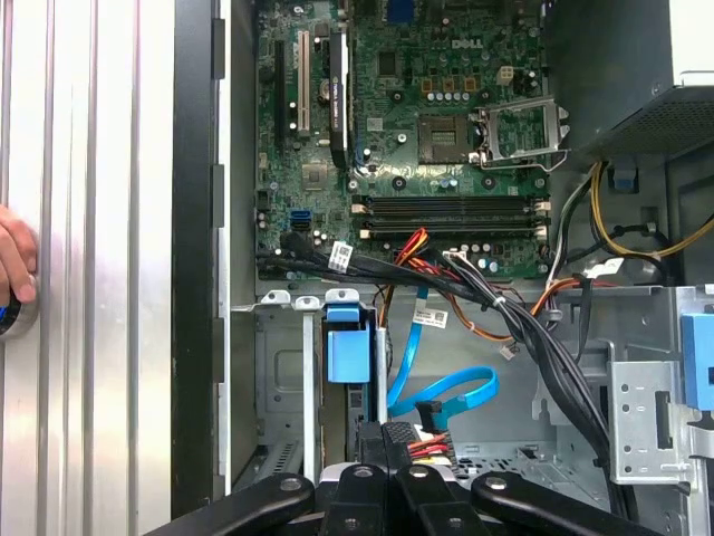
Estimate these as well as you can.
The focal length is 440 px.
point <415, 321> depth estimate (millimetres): 328
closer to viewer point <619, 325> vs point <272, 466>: point <619, 325>
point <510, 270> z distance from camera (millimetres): 369
